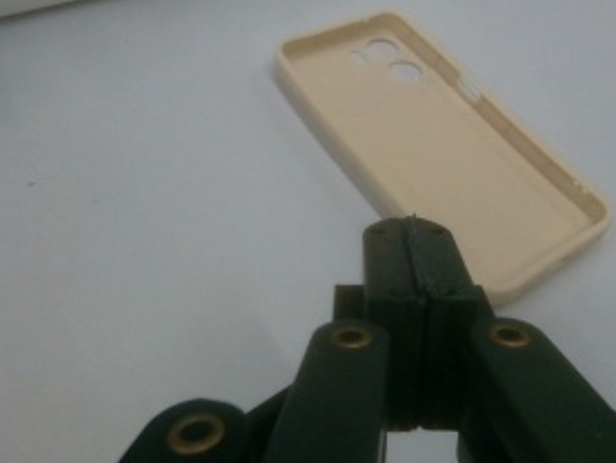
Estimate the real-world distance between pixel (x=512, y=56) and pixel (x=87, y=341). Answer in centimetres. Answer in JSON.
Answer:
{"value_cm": 25.1}
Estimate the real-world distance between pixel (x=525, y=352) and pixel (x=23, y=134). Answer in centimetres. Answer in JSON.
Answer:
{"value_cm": 22.6}
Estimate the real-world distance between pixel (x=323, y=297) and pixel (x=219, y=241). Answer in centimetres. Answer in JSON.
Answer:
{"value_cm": 4.7}
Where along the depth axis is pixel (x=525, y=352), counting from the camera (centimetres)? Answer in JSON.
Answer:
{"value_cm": 6.1}
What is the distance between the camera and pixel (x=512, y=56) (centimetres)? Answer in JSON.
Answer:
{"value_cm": 26.2}
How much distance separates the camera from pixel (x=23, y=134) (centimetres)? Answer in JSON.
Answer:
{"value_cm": 22.0}
